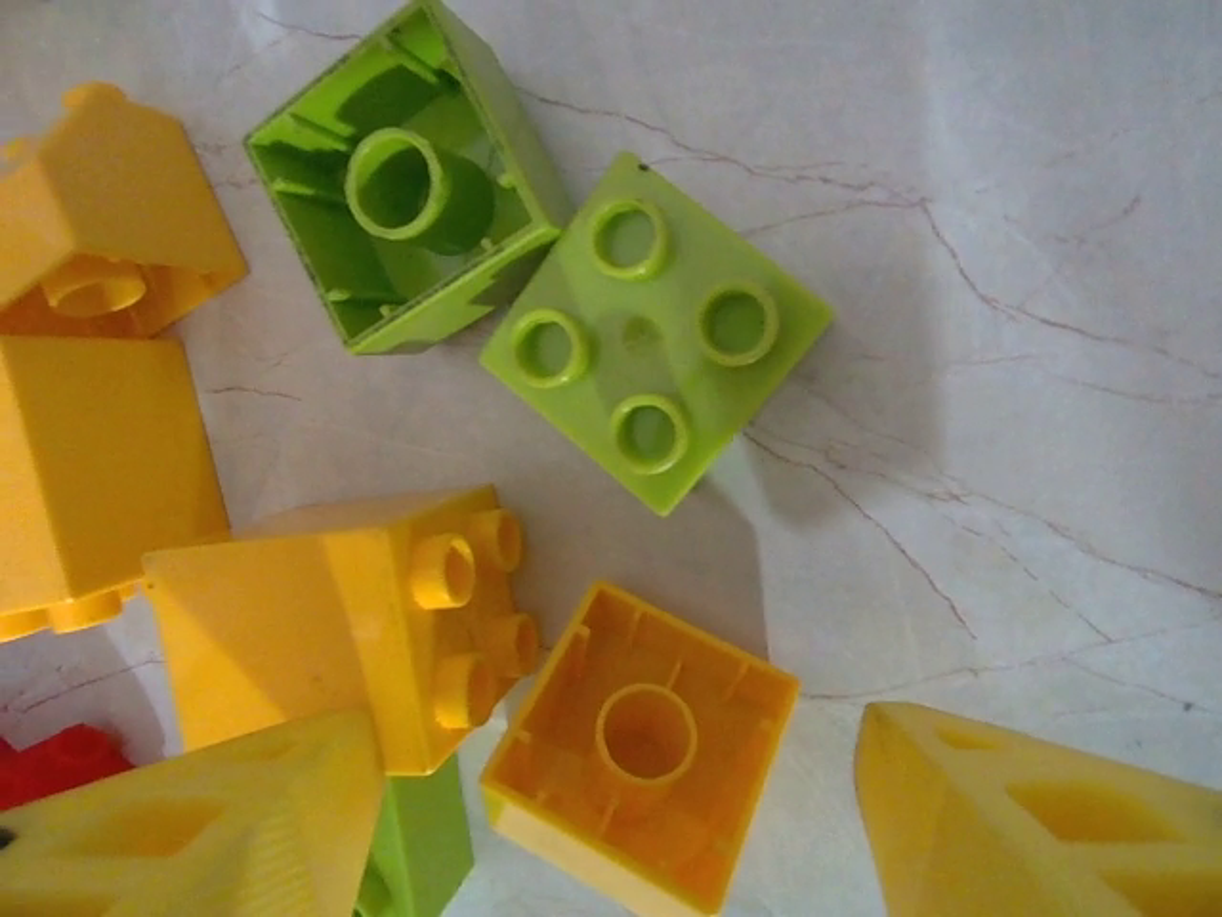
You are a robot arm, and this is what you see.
If someone looked at this image through the back of the sheet, on which side of the lime green plastic brick at <655, 329> would they see the green lego at <422, 858>, right or left?
Right.

In a Cartesian frame with y pointing up over the image, would subtracting the y of the lime green plastic brick at <655, 329> from the y of the green lego at <422, 858> give a negative or positive number?
Negative.

If this photo were printed on thin paper and held up to a light, would the lime green plastic brick at <655, 329> look to the left or right of the green lego at <422, 858> when seen from the back?
Left.

Moving your eyes downward from the top of the picture, which do you hit first: the lime green plastic brick at <655, 329> or the green lego at <422, 858>?
The lime green plastic brick.

